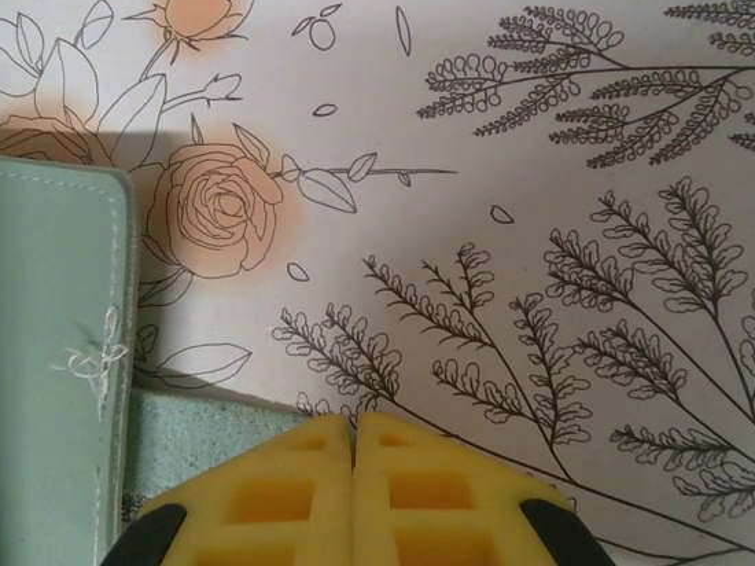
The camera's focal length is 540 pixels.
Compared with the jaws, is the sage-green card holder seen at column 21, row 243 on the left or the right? Left
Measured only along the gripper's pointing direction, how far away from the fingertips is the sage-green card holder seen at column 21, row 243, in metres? 0.026 m
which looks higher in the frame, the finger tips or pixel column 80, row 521 The finger tips
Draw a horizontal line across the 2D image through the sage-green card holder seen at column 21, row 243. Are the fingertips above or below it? Below
